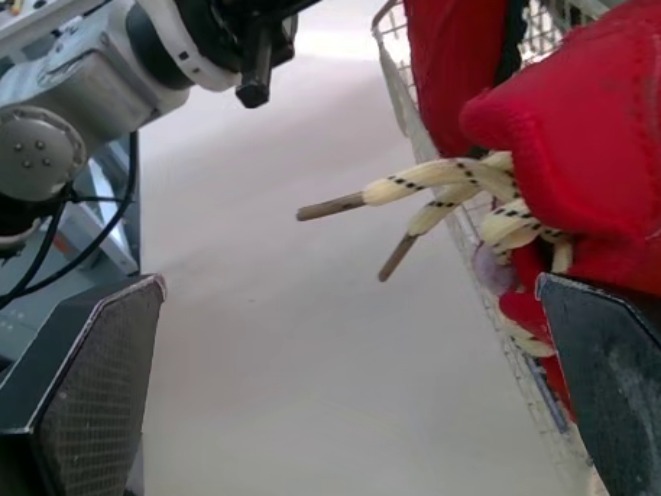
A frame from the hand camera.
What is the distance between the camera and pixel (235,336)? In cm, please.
33.7 cm.
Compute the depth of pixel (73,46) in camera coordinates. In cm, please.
28.2 cm.
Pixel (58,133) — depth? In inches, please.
11.2 in.
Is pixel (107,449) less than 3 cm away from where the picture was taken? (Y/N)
N.
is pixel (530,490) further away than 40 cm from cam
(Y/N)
N.
